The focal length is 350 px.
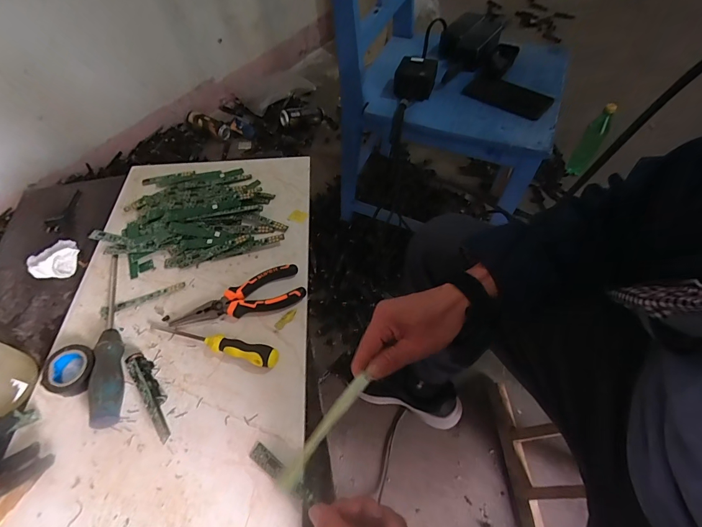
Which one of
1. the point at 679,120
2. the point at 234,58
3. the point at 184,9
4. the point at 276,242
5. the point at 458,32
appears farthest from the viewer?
the point at 234,58

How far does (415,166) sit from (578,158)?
435 mm

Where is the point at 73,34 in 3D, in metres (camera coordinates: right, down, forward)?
(-0.727, -0.600, 0.925)

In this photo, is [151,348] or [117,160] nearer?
[151,348]

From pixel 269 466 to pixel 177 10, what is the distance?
127.8 centimetres

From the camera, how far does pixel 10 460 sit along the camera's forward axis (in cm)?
32.6

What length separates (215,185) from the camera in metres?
0.54

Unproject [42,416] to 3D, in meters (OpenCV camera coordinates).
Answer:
(-0.312, 0.155, 0.357)

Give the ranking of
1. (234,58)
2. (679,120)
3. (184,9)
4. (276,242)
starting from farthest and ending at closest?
(234,58) → (184,9) → (679,120) → (276,242)

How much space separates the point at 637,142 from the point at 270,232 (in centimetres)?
104.2

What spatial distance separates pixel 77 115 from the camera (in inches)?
39.49

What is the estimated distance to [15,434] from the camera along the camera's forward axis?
0.35m

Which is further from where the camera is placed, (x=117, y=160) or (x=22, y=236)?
(x=117, y=160)

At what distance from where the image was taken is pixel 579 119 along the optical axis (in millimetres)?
1028

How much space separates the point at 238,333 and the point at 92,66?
3.388ft

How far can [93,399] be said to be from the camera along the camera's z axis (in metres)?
0.34

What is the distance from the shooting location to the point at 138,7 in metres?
1.00

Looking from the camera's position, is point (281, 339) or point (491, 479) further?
point (491, 479)

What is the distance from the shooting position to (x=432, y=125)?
633mm

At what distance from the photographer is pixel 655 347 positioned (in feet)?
1.07

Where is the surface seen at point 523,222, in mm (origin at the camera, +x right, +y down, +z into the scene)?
(179, -42, 367)

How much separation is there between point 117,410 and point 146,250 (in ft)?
0.70

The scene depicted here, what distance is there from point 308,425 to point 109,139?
1148 mm
